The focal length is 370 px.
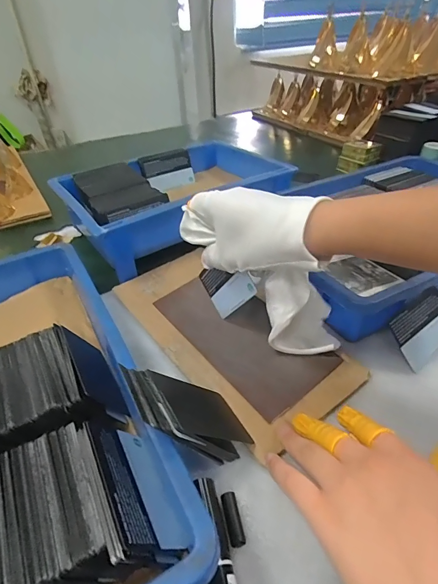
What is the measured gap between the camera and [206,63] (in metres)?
1.68

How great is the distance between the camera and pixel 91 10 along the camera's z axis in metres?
1.16

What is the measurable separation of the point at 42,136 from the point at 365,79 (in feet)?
4.36

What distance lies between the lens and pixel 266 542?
231 mm

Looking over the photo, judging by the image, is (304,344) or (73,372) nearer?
(73,372)

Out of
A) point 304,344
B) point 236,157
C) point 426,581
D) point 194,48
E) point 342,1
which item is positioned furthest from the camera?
point 342,1

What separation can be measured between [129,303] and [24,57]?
1461 millimetres

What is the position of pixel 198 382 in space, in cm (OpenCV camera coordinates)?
(-1.8, 8.1, 32.6)

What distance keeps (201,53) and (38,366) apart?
177.9 centimetres

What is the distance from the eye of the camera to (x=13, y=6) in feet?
4.03

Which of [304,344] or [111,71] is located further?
[111,71]

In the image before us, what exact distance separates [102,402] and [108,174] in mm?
364

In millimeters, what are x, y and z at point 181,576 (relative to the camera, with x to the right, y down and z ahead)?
(-17, 132, 170)

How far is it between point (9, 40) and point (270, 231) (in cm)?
158.0

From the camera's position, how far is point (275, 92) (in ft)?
3.62

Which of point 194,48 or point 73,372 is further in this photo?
point 194,48

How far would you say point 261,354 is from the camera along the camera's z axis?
344 millimetres

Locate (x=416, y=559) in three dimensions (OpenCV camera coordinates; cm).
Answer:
(8.7, 11.8, 16.1)

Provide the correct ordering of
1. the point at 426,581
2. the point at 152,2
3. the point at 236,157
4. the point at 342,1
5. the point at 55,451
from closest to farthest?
the point at 426,581 < the point at 55,451 < the point at 236,157 < the point at 152,2 < the point at 342,1

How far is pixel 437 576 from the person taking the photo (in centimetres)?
15.5

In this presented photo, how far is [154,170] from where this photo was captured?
1.915 feet

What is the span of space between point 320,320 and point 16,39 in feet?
5.20

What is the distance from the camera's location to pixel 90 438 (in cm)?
23.3
